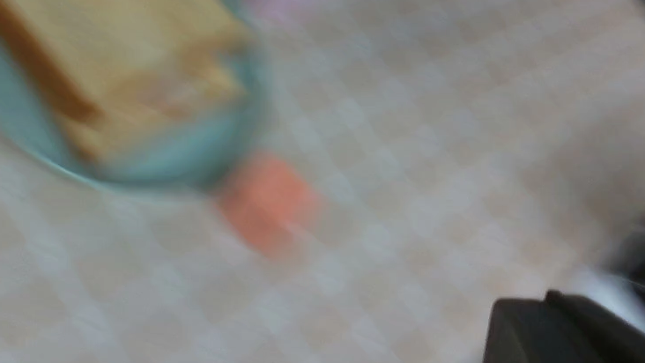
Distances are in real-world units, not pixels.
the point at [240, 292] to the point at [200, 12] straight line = 158 millimetres
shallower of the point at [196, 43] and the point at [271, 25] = the point at [196, 43]
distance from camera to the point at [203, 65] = 437 millimetres
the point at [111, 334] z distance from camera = 378 millimetres
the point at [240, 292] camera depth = 426 millimetres
